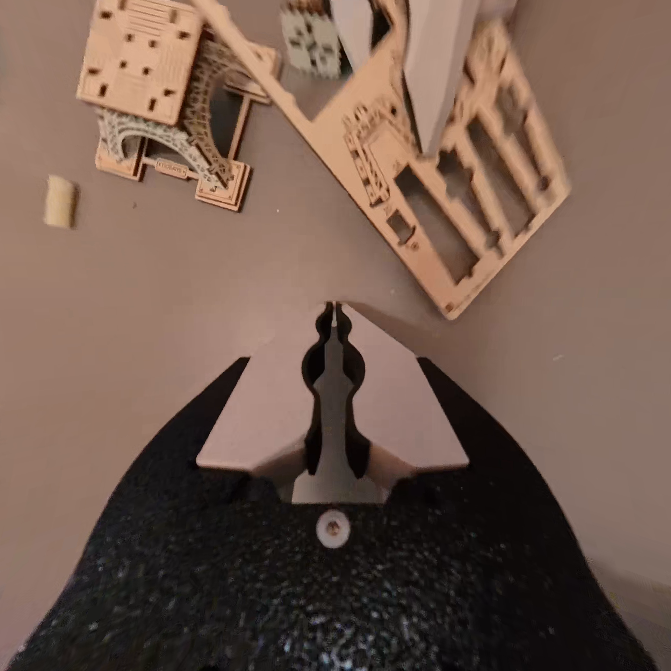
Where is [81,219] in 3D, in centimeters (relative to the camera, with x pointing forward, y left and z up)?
(16.2, 14.6, 6.7)

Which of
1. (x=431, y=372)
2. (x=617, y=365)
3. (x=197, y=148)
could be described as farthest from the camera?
(x=617, y=365)

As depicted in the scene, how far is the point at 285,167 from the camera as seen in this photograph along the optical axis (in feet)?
0.51

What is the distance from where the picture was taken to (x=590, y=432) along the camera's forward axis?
15.6 cm

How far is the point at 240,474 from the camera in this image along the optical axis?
63mm

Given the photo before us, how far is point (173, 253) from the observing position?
0.527ft

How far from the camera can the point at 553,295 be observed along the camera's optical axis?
153mm

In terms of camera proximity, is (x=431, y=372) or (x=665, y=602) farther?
(x=665, y=602)

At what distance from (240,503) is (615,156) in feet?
0.74

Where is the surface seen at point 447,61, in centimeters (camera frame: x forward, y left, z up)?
(9.6, -3.8, 9.3)

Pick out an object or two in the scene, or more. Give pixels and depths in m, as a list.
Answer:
- sheet (454, 188): 0.151 m

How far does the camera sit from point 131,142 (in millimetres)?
152

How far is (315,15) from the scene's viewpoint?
0.402 feet

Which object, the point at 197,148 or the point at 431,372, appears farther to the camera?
the point at 197,148

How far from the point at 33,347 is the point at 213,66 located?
0.18 meters

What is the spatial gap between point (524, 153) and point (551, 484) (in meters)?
0.18

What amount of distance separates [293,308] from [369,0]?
0.13m

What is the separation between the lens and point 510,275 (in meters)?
0.15
